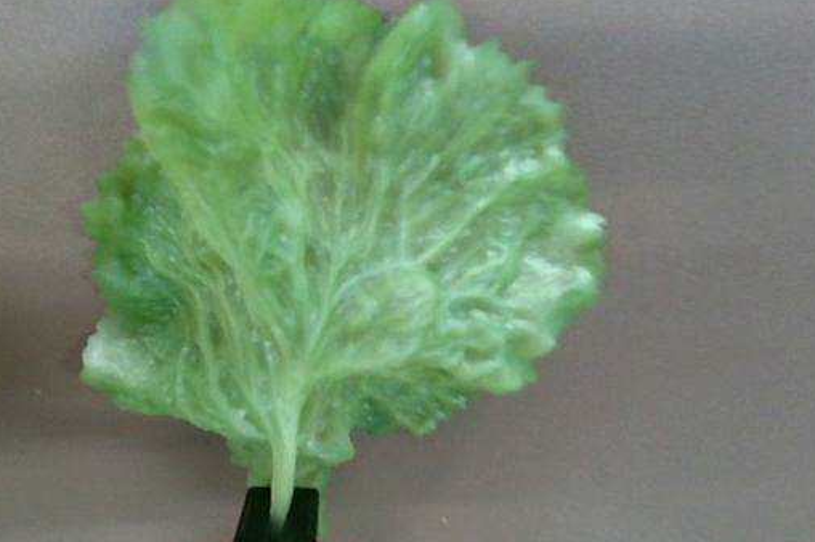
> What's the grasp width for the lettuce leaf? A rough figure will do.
0.11 m
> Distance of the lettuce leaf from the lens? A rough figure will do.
0.13 m
